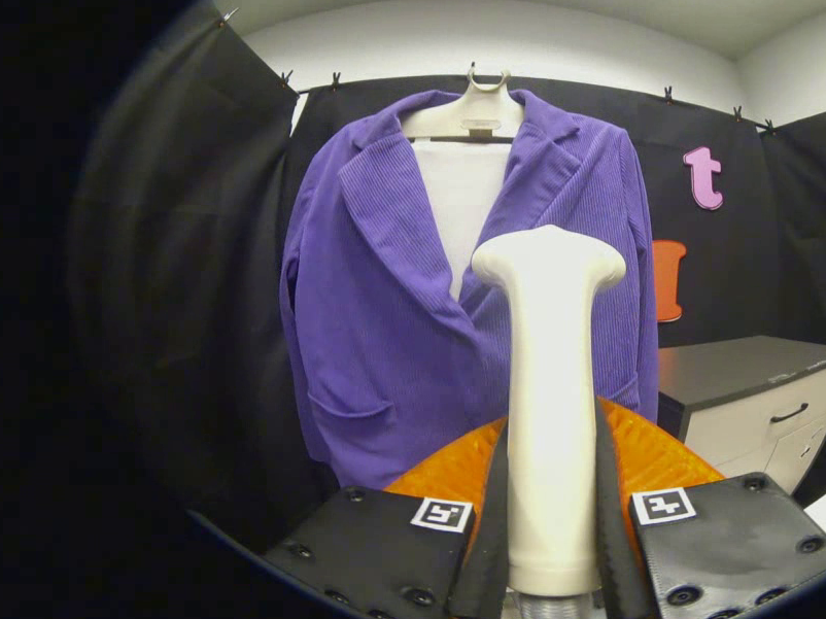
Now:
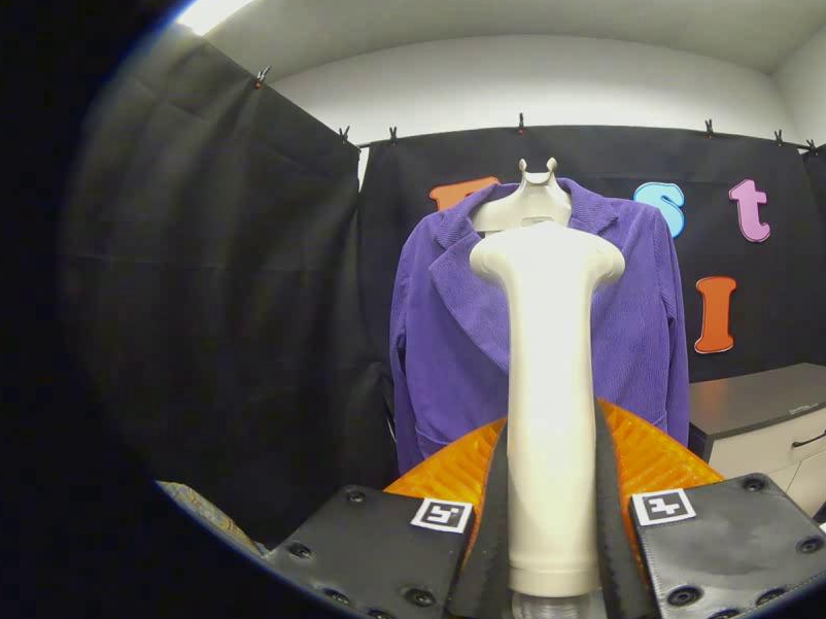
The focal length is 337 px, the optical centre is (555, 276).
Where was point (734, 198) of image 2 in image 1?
[689, 163]
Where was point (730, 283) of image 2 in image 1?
[680, 249]
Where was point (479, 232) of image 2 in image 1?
[410, 137]
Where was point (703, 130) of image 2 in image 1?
[662, 96]
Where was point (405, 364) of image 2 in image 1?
[294, 300]
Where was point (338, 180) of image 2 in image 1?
[270, 123]
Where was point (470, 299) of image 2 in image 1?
[382, 209]
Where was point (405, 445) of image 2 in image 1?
[304, 415]
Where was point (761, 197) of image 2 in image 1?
[716, 165]
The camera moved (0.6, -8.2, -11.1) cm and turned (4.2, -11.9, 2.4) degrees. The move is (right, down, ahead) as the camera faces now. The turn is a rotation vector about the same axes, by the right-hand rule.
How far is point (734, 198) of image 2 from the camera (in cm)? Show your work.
Match in image 1: (689, 163)
Lens distortion: too large to triangulate
Depth ≈ 115.8 cm
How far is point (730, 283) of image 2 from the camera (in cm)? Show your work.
Match in image 1: (680, 249)
Lens distortion: too large to triangulate
Depth ≈ 112.1 cm
